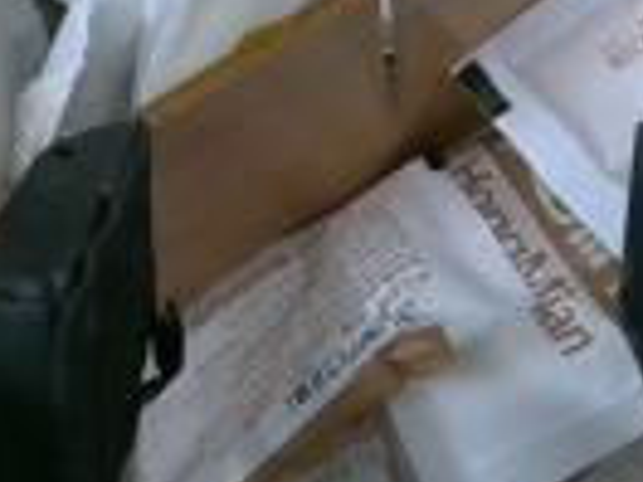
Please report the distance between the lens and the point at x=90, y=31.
14.1 centimeters
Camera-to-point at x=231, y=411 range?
14.4 centimeters
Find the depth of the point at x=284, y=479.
13.6 centimeters
